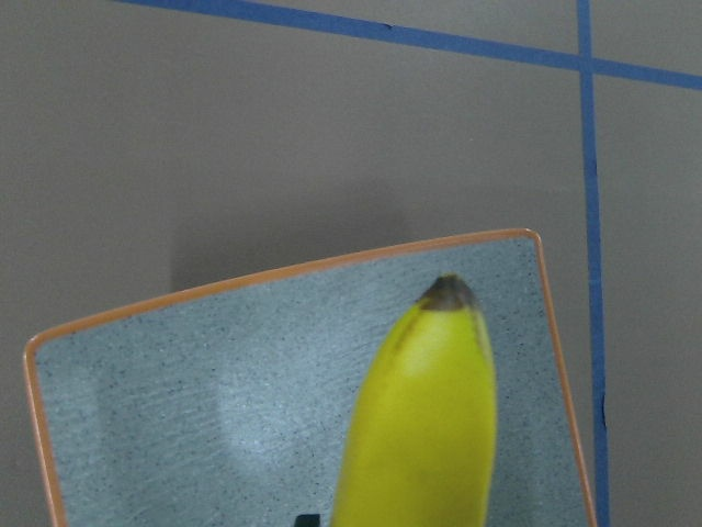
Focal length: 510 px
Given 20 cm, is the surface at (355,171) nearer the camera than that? No
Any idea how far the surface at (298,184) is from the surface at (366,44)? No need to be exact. Just about 9 cm.
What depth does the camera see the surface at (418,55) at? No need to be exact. Around 29 cm.
